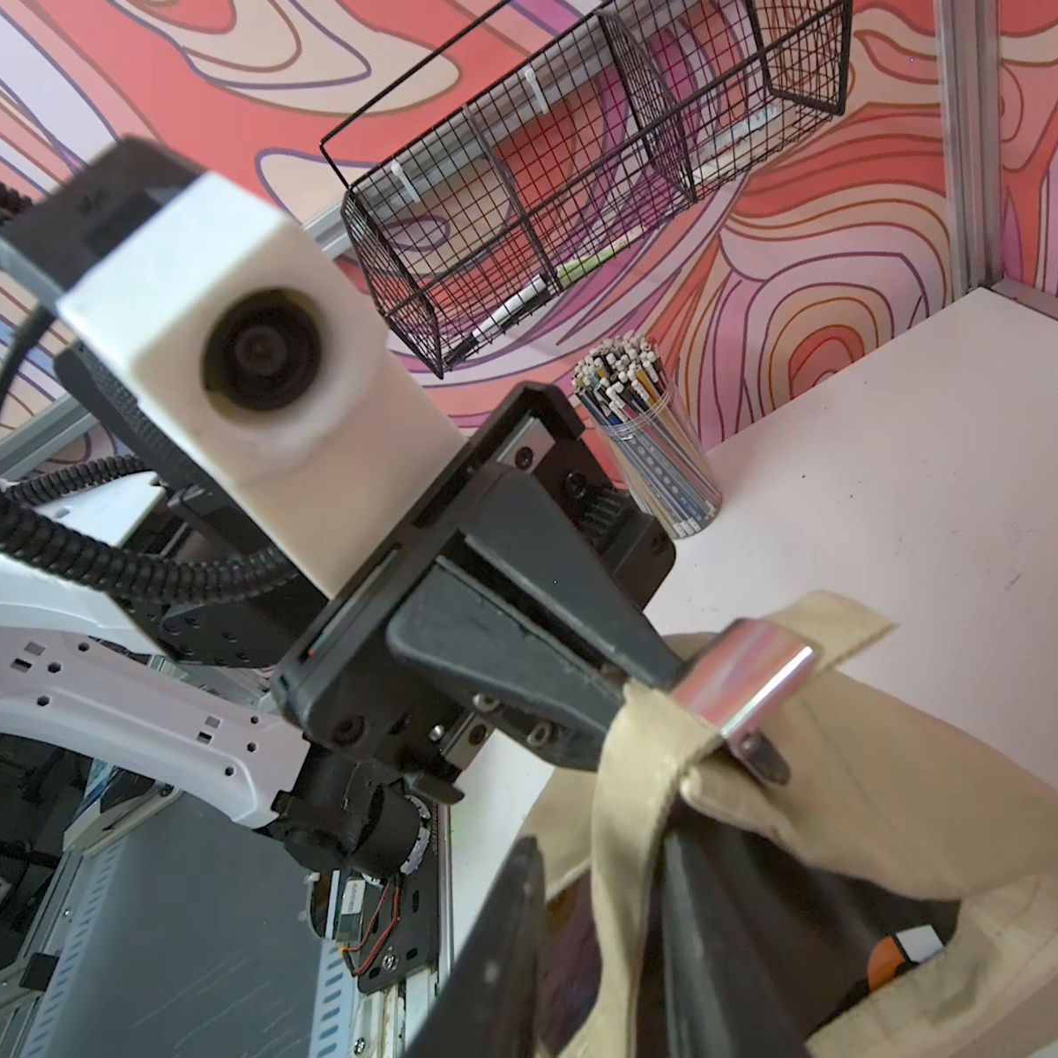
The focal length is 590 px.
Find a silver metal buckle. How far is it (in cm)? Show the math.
Position in the image: (754, 681)
Opposite edges: (704, 720), (787, 631)
Size in the image = √((787 - 704)² + (720 - 631)²) = 122 px
Actual size ≈ 2.0 cm
Depth = focal length · actual size / size in the image = 590 · 2.0 / 122 = 9.7 cm
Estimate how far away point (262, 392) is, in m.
0.108
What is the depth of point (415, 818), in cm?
51.8
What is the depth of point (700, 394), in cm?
70.8
